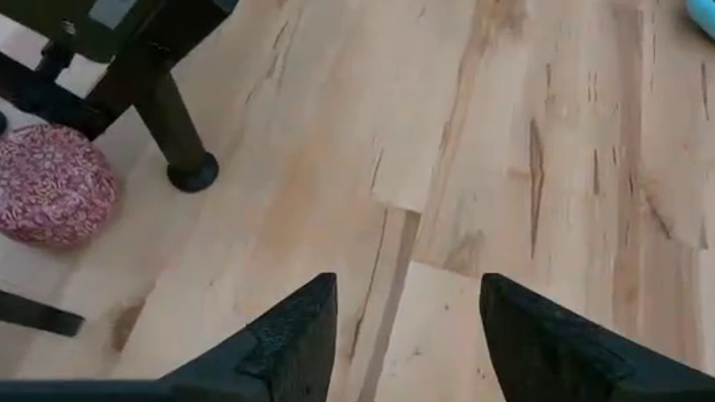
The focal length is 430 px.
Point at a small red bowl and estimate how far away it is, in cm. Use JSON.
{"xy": [41, 187], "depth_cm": 20.8}
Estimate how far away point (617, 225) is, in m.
0.27
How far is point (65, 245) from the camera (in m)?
0.23
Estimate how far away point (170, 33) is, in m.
0.16
